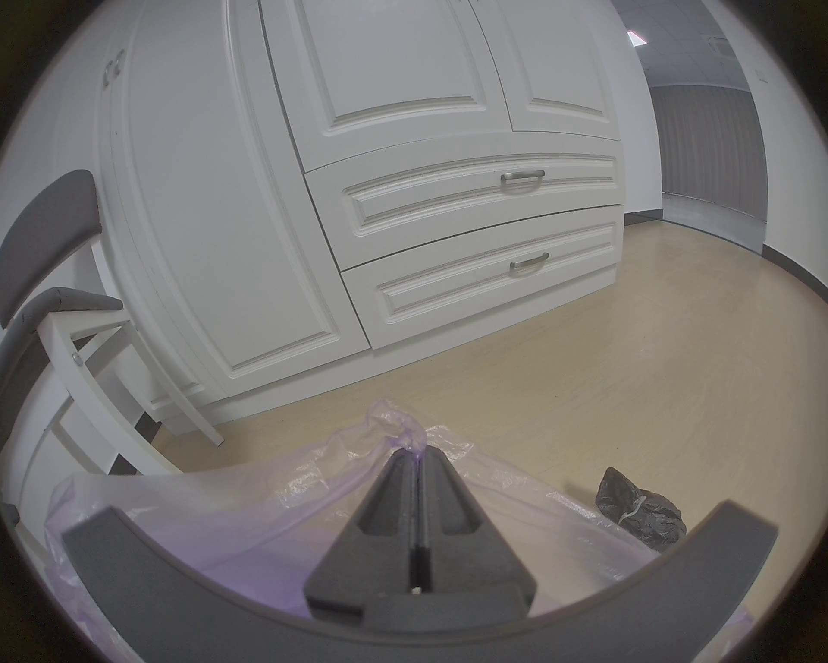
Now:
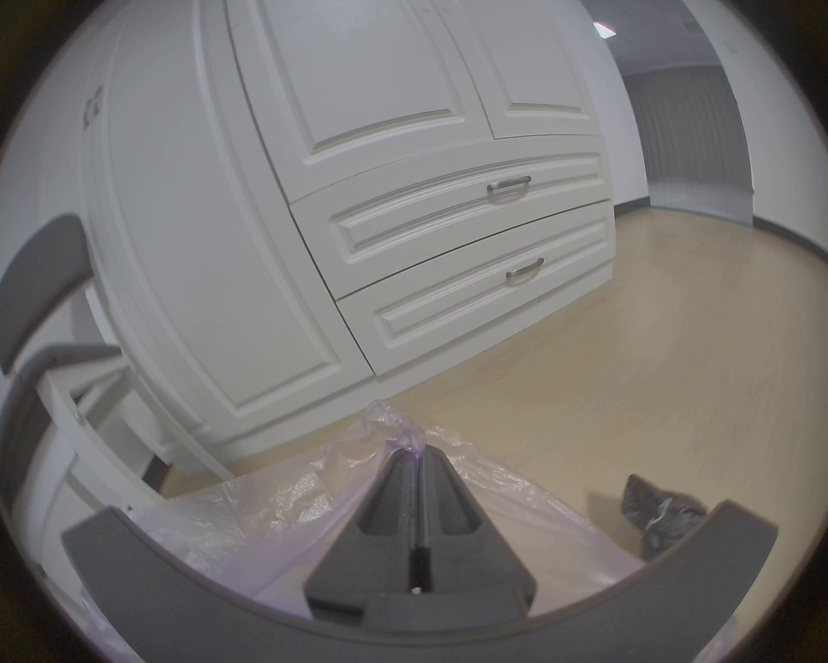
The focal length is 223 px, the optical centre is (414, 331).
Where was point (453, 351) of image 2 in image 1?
[449, 334]
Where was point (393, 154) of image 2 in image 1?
[412, 134]
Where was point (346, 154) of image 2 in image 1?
[365, 129]
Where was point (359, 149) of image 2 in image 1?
[378, 126]
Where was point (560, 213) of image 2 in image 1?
[570, 212]
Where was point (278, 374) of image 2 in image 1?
[277, 339]
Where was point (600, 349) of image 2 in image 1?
[593, 348]
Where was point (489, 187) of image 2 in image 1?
[503, 177]
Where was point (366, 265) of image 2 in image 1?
[374, 240]
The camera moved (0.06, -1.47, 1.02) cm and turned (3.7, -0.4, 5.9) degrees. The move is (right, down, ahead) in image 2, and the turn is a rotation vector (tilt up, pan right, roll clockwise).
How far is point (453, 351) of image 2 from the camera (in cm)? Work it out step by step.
Match in image 1: (449, 334)
Lens distortion: small
With the camera's turn undone = (449, 334) rotated by (-3.7, 0.4, -5.9) degrees = (452, 345)
Shift in y = 345 - 351 = -6 px, too small to triangulate
Depth ~ 51.8 cm
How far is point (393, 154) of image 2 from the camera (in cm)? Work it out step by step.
Match in image 1: (412, 134)
Lens distortion: too large to triangulate
Depth ~ 31.3 cm
